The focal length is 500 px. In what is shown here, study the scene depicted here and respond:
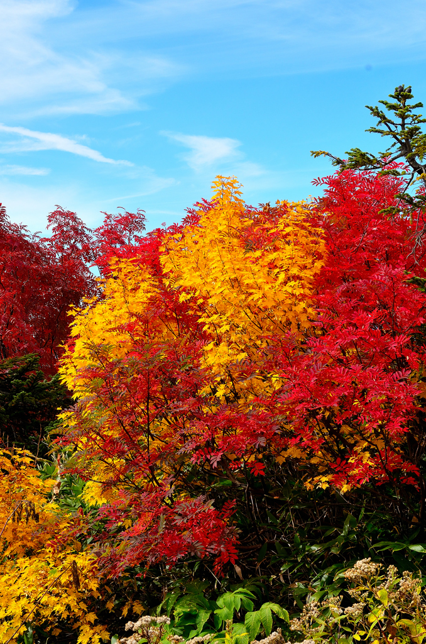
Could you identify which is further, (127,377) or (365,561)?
(127,377)

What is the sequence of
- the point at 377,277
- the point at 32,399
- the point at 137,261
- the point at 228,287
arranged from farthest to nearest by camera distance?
the point at 32,399
the point at 137,261
the point at 228,287
the point at 377,277

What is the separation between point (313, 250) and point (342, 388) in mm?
1888

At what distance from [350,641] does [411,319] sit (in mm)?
2529

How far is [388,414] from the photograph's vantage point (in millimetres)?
4035

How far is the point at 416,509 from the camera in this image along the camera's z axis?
511 cm

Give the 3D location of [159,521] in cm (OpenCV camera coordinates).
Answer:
(-45, 169, 427)

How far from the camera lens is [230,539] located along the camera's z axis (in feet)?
14.3

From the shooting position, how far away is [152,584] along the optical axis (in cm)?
544

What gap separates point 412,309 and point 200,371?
2.00 meters

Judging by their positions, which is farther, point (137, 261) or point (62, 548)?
point (137, 261)

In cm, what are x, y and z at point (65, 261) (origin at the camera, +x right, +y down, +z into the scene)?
(-401, -165, 1376)

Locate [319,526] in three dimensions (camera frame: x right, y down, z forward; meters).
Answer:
(1.07, 2.05, 5.07)

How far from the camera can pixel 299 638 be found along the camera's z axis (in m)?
3.96

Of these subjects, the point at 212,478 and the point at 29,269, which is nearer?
the point at 212,478

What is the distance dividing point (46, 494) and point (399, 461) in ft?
15.8

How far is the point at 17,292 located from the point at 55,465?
5.52m

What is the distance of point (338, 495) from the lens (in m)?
5.36

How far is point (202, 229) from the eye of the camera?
5934 millimetres

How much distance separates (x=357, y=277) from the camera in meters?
5.34

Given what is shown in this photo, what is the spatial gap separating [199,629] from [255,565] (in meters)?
1.23

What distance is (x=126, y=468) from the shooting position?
462 centimetres

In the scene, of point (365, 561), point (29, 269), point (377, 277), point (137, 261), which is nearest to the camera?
point (365, 561)
